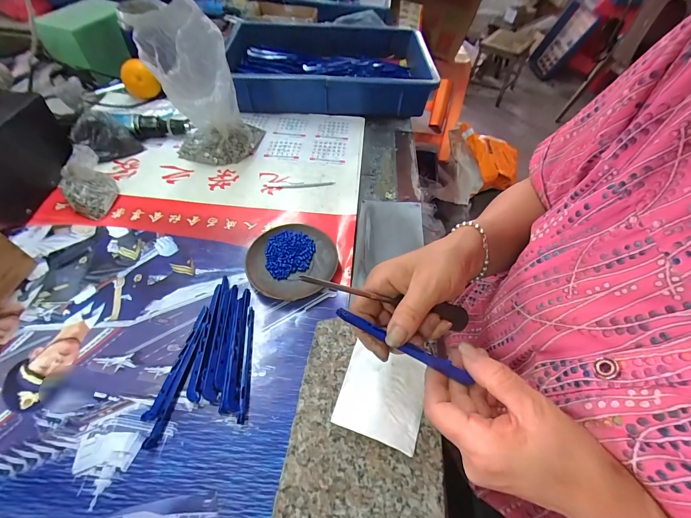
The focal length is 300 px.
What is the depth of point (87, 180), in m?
0.400
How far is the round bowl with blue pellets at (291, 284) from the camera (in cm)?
39.2
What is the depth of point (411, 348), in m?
0.235
